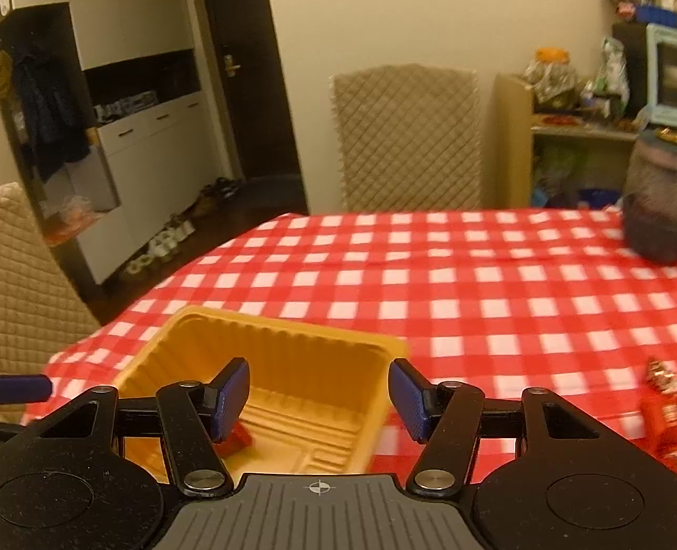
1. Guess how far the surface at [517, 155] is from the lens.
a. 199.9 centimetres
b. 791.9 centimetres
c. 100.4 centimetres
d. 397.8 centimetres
c
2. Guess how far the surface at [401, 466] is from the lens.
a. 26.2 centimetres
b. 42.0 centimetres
a
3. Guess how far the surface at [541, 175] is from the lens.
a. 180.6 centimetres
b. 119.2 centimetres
b
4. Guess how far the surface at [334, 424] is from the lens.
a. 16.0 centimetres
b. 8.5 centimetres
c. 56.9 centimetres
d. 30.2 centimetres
d
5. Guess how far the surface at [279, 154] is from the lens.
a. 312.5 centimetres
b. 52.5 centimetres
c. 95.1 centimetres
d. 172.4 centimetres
a
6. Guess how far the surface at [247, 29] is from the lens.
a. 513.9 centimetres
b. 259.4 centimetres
b
